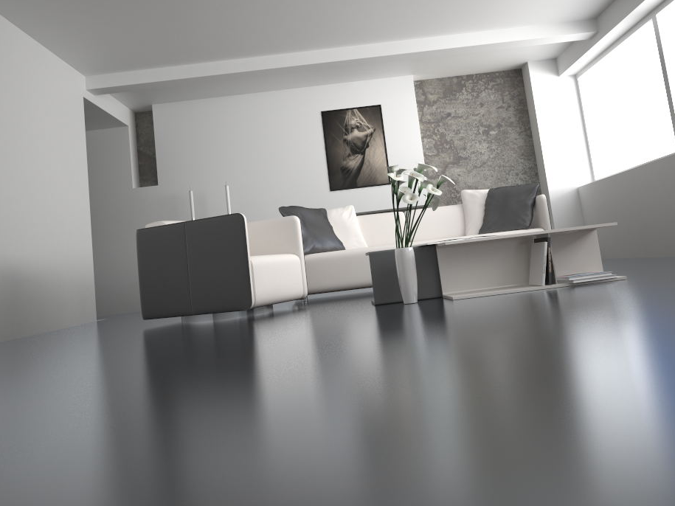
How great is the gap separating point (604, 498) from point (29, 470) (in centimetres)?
81

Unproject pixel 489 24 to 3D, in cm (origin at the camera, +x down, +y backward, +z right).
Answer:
(-231, -637, 155)

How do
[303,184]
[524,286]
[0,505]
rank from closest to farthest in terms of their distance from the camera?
1. [0,505]
2. [524,286]
3. [303,184]

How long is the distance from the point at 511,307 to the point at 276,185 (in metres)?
5.46

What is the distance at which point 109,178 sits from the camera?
7.90m

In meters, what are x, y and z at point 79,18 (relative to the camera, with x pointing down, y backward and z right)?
(-1.92, -5.14, -2.12)

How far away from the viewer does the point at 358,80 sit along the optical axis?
7.84m

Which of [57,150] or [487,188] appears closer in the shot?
[57,150]

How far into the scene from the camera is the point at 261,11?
5.41 meters

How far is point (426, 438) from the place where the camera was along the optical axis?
92cm

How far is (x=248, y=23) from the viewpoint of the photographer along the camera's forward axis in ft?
18.6

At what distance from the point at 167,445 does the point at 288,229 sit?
3730 mm

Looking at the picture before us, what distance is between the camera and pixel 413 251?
3698 millimetres

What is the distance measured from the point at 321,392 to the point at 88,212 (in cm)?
568

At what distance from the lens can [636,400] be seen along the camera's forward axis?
0.99 metres

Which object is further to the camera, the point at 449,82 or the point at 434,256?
the point at 449,82

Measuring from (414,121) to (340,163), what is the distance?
1057 mm

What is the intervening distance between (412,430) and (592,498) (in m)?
0.35

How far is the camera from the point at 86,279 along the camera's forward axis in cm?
628

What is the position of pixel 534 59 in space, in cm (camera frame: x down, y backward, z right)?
(-238, -779, 243)

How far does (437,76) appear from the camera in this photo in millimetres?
8067

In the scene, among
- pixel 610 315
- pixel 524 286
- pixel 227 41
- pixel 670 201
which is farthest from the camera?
pixel 227 41

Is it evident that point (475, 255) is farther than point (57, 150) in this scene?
No
